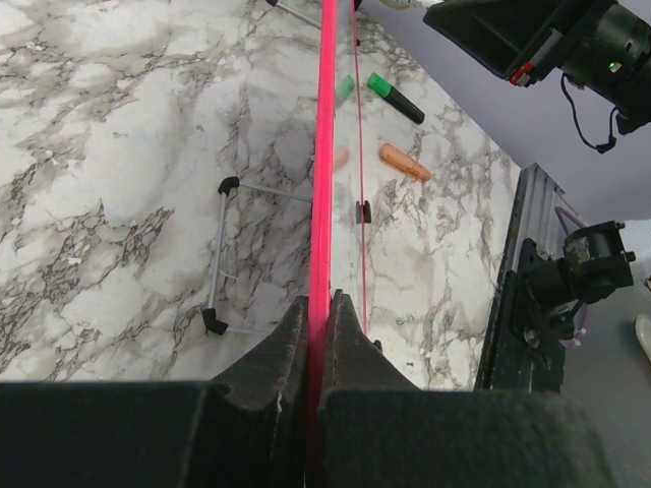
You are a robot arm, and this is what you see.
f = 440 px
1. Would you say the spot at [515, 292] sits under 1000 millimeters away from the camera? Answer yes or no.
Yes
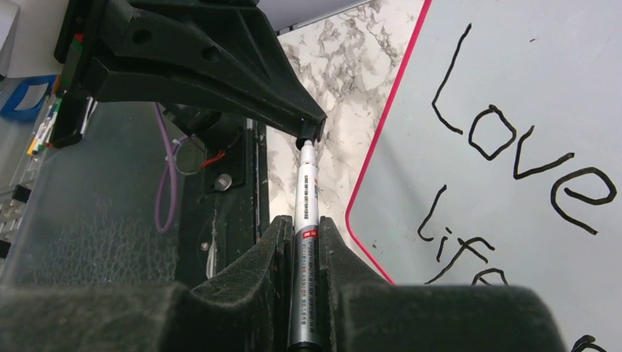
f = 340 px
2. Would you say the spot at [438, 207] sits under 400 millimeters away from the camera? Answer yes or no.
Yes
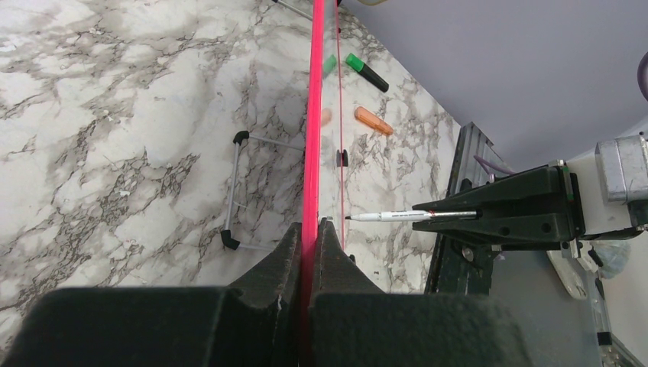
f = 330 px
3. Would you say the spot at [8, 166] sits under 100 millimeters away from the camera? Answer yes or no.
No
